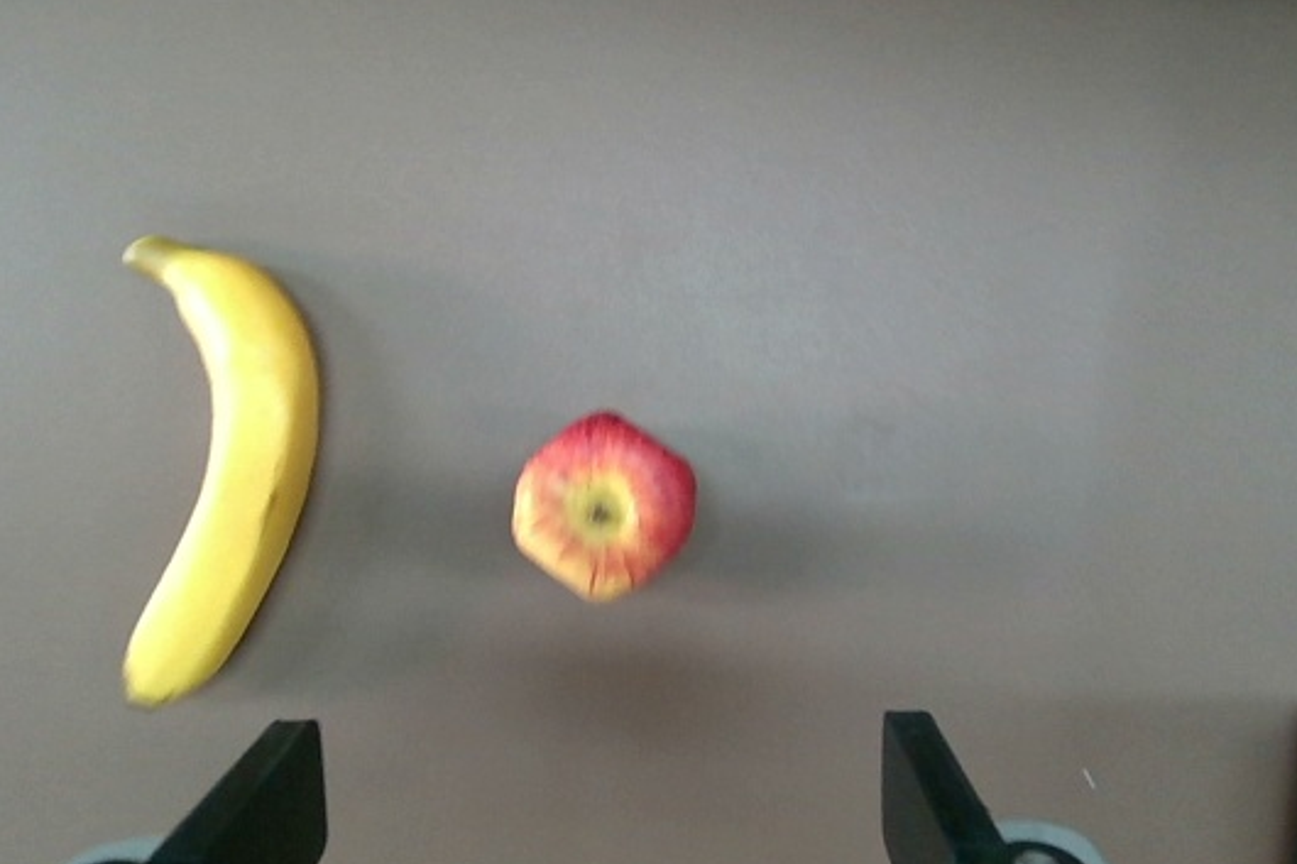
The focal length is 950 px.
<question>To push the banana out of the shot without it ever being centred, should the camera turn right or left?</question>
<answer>right</answer>
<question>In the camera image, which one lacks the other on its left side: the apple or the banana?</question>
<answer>the banana</answer>
